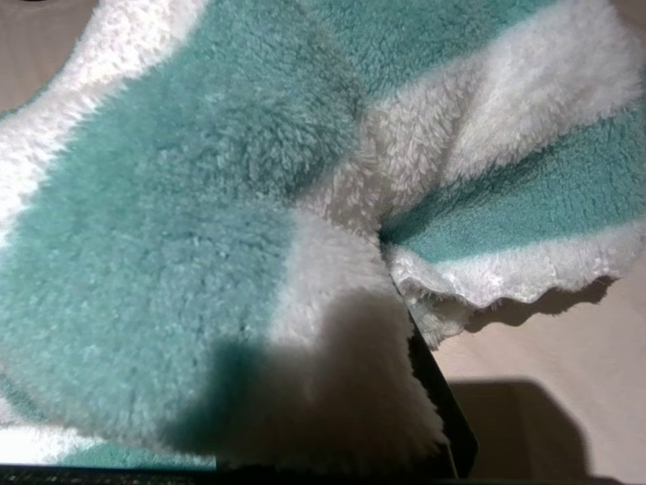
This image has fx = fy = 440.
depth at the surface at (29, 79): 211 mm
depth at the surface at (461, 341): 136 mm
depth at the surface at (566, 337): 135 mm
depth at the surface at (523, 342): 135 mm
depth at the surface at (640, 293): 141 mm
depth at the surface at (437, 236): 116 mm
